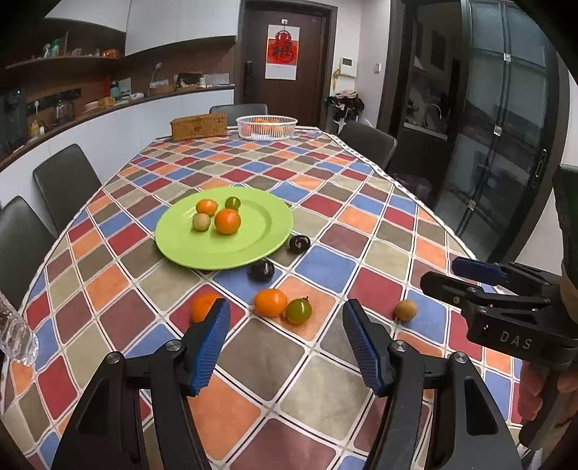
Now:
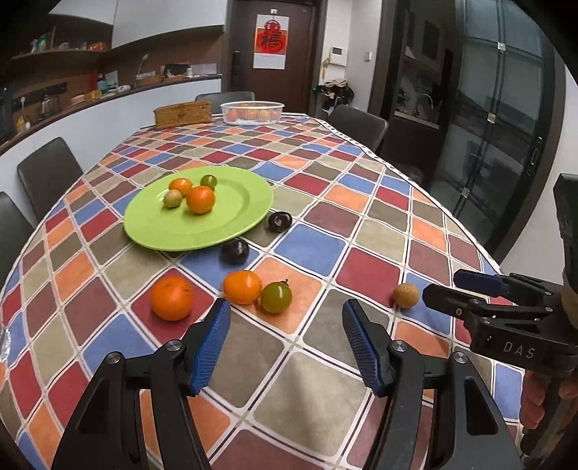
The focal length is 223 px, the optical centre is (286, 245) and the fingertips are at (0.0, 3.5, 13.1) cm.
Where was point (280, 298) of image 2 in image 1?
[302, 312]
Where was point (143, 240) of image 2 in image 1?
[177, 259]
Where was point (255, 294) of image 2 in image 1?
[281, 309]
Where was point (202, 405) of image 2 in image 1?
[236, 399]
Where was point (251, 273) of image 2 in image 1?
[278, 290]
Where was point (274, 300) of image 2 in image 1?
[296, 314]
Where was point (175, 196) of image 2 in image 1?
[204, 220]
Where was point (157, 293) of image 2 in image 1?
[198, 308]
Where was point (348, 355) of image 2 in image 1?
[352, 356]
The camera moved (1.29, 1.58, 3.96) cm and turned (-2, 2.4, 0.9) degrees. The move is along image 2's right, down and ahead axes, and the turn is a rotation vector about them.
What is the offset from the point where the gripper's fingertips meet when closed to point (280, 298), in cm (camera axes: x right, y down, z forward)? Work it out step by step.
In image 1: (302, 312)
Lens distortion: too large to triangulate
Depth ≈ 17.7 cm
Right of the camera = (x - centre x) * depth / focal length = (280 - 286) * 17.7 / 223 = -0.5 cm
Down from the camera = (y - centre y) * depth / focal length = (298 - 245) * 17.7 / 223 = 4.2 cm
From the fingertips = (right, down, depth) - fingertips = (-0.5, 4.2, 17.7) - (0.0, 3.5, 13.1) = (-0.5, 0.7, 4.6) cm
Would closing now pinch that exact spot? no
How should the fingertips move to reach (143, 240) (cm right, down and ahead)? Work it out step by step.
In image 1: (177, 259)
Lens distortion: too large to triangulate
Depth ≈ 21.2 cm
Right of the camera ≈ -16.0 cm
Down from the camera ≈ -0.5 cm
From the fingertips = (right, down, depth) - fingertips = (-16.0, -0.5, 21.2) - (0.0, 3.5, 13.1) = (-16.0, -4.0, 8.1) cm
Would closing now pinch that exact spot? no
